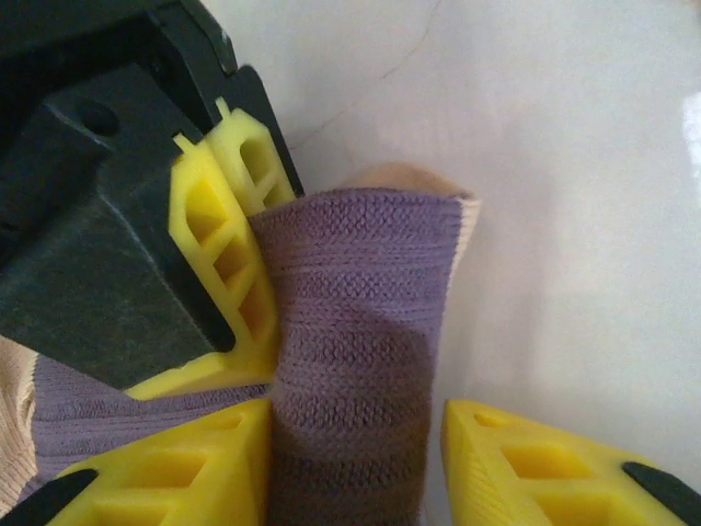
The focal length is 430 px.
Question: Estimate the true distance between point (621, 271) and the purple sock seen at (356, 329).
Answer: 6.2 centimeters

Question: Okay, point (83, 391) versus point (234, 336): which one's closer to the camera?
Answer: Point (234, 336)

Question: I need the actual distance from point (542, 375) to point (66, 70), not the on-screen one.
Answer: 10.8 centimeters

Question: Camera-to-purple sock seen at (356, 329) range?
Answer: 8.1 centimeters

